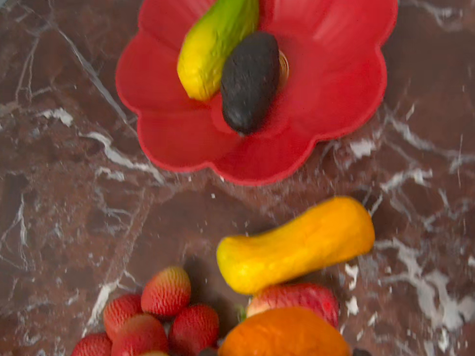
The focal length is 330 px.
**Question:** What gripper opening do I need for the dark avocado near <251, 68>? In centimetres, please. Number only.
**Answer:** 5.0

**Question:** Looking at this picture, how long is the dark avocado near <251, 68>? In centimetres, please. Number only.
**Answer:** 8.8

**Question:** How far is the scalloped red fruit bowl near <329, 8> from me, looking through this camera? In centimetres, please. Number only.
**Answer:** 32.0

